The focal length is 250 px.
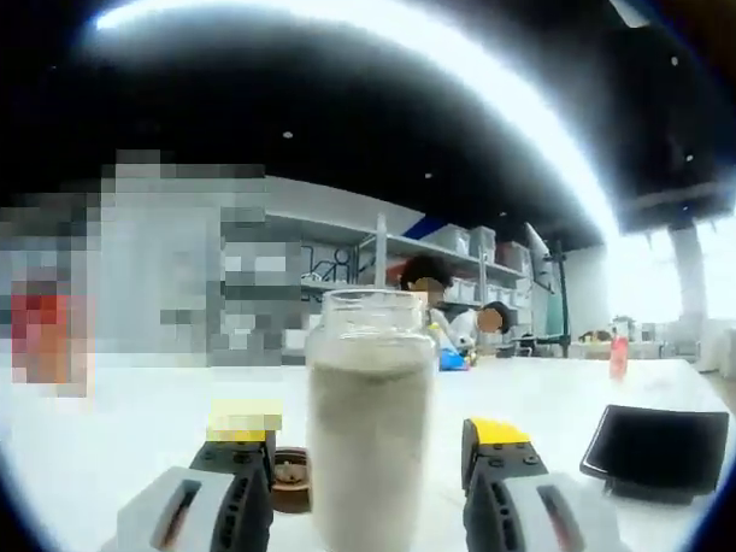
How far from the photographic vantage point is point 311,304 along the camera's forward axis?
2.632 metres

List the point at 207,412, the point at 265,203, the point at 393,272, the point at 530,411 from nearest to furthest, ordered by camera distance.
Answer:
the point at 207,412 < the point at 530,411 < the point at 265,203 < the point at 393,272

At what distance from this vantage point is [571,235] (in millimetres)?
3634

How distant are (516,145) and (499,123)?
1.253 feet

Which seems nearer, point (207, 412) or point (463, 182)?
point (207, 412)

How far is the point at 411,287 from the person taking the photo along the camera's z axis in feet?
4.053

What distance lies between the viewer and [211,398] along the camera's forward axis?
1.205 ft

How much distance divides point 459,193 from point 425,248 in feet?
3.328

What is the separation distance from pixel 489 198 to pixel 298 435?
3.531 meters

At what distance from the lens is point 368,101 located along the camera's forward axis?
6.022 ft

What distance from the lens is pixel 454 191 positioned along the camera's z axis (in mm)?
3033

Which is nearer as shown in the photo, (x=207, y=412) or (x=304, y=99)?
(x=207, y=412)

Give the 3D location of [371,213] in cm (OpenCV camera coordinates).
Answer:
(4.5, -79.5, 319.4)

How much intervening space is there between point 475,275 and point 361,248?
1.646m

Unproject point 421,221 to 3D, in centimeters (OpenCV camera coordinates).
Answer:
(75.9, -79.9, 356.9)

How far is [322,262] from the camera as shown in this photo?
276.7 cm

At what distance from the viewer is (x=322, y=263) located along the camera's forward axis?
2765mm

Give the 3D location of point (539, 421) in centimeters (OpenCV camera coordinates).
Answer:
(27.4, 22.2, 28.6)

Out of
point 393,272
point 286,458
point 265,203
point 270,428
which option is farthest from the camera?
point 393,272

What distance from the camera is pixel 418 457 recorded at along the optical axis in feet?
0.335

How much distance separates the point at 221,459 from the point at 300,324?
2.593 metres

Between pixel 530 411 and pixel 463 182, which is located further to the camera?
pixel 463 182

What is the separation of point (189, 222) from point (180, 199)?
12.77 inches
